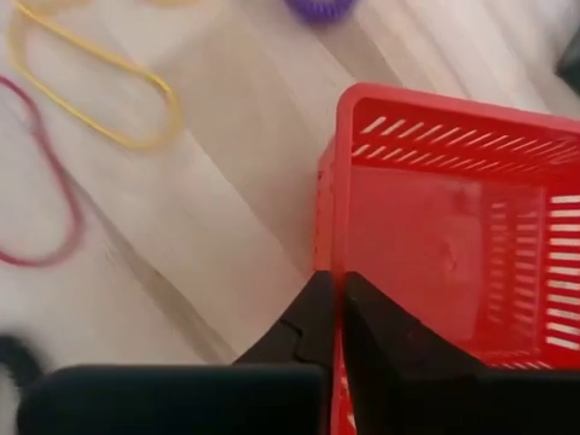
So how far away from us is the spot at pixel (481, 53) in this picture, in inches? Roughly 7.7in from the viewpoint.
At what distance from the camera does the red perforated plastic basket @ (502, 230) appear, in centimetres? Depth: 19.0cm.
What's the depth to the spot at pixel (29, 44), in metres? That's 0.155m.
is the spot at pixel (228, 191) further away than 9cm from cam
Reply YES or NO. YES.
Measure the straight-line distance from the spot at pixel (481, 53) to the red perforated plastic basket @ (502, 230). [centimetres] It's about 9.1cm.
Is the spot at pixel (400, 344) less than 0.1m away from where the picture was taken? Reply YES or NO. YES.
